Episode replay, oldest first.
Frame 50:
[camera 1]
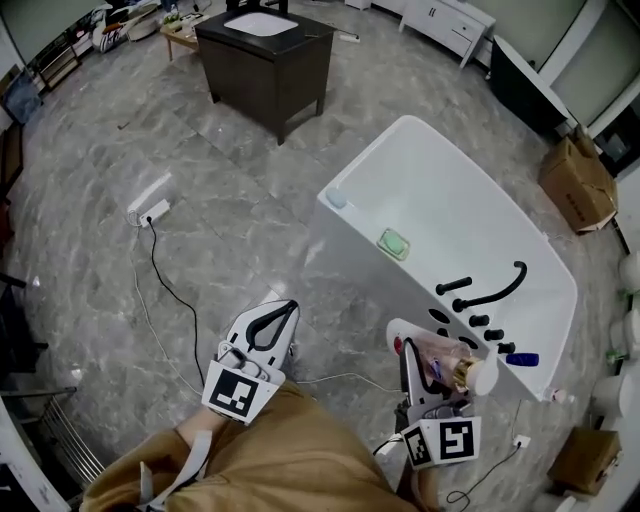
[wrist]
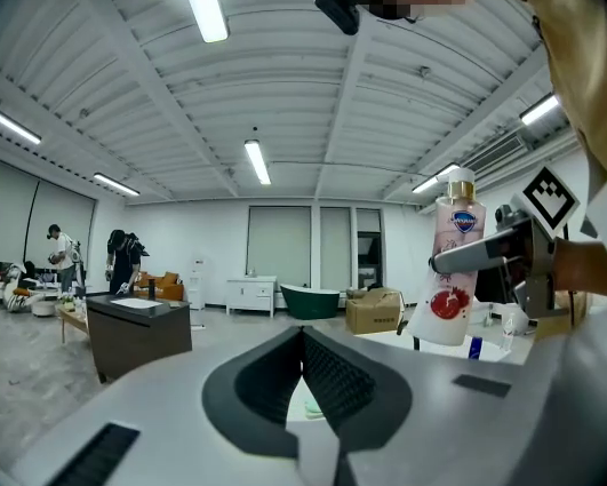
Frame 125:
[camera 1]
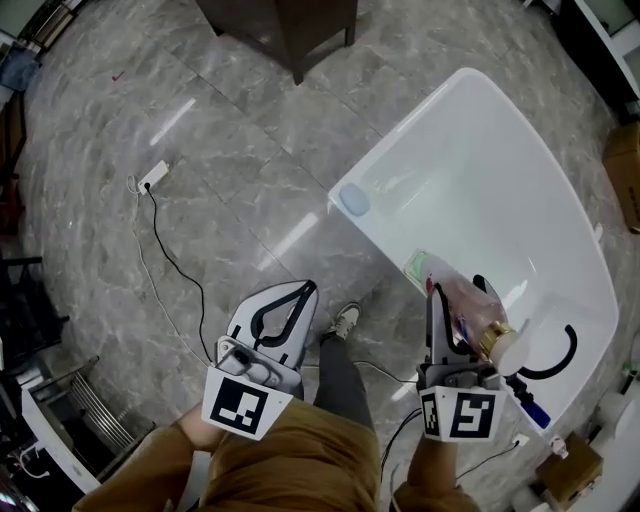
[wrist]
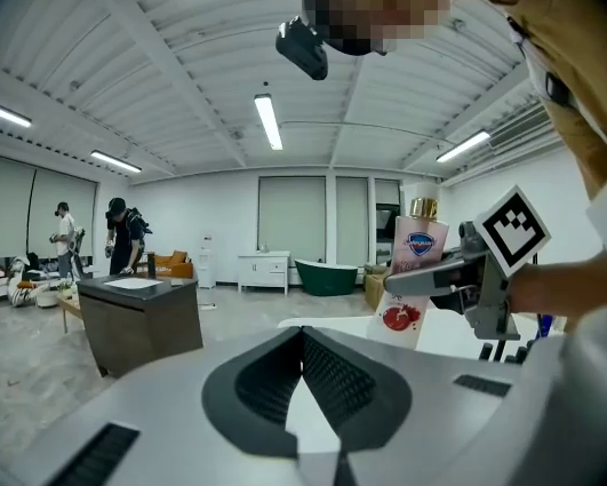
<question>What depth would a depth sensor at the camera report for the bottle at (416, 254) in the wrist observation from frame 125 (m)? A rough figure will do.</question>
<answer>0.2</answer>
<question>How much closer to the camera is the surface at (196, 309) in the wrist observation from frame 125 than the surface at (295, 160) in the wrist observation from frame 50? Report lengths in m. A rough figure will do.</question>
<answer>1.7</answer>
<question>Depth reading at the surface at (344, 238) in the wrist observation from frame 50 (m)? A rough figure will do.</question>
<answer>4.1</answer>
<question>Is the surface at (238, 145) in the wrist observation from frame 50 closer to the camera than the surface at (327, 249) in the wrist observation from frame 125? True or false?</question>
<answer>true</answer>
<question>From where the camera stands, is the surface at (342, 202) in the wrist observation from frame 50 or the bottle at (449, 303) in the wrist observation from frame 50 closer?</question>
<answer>bottle at (449, 303) in the wrist observation from frame 50</answer>
